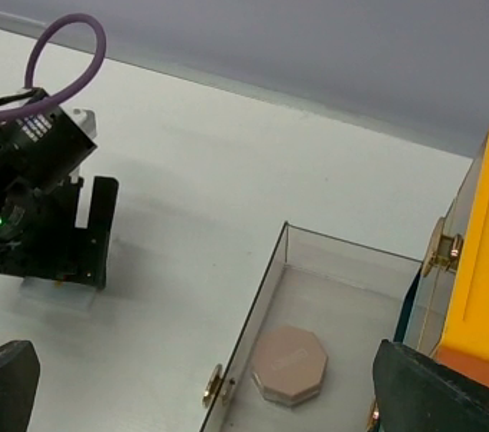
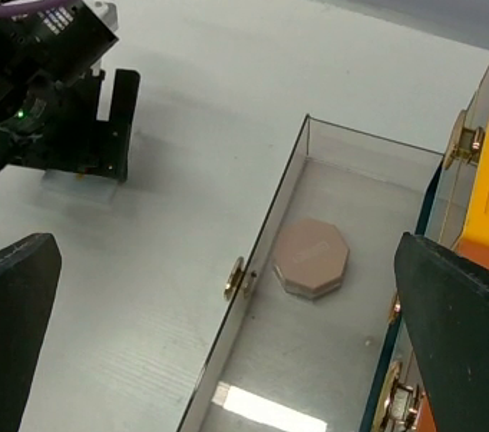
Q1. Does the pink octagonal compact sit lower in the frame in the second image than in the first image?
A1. No.

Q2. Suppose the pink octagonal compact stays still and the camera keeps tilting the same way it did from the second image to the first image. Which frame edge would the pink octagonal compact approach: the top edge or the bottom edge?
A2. The bottom edge.

